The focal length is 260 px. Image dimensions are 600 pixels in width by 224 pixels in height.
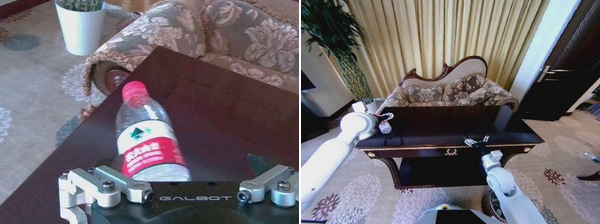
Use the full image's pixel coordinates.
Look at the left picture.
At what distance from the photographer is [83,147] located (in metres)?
0.33

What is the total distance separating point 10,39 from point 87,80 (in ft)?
4.31

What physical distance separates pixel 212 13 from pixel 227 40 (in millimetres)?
154

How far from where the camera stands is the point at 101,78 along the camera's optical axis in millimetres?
987

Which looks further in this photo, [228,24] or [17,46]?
[17,46]

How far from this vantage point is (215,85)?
44.9cm

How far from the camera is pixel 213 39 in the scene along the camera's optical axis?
4.340 ft

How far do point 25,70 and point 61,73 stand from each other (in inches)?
8.79

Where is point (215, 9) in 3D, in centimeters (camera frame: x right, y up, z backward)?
(33.0, 51.8, -127.4)

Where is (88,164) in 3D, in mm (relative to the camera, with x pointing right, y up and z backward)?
(-69, -60, -312)

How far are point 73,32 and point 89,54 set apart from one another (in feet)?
0.67

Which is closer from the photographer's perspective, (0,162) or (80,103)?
(0,162)

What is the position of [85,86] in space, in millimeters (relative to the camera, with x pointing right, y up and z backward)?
(-244, 99, -1041)

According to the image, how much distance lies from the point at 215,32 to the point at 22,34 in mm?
1512

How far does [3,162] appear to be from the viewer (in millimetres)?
1255

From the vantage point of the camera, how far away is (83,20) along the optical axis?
173.4cm

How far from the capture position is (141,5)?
7.591ft

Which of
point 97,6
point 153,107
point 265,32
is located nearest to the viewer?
point 153,107

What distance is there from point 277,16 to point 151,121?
1.27 metres

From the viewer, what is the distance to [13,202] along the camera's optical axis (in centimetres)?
27.5

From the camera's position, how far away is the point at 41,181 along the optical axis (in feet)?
0.96

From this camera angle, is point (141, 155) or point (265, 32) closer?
point (141, 155)

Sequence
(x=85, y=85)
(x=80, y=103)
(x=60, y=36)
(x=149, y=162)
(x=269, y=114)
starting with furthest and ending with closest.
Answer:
1. (x=60, y=36)
2. (x=80, y=103)
3. (x=85, y=85)
4. (x=269, y=114)
5. (x=149, y=162)
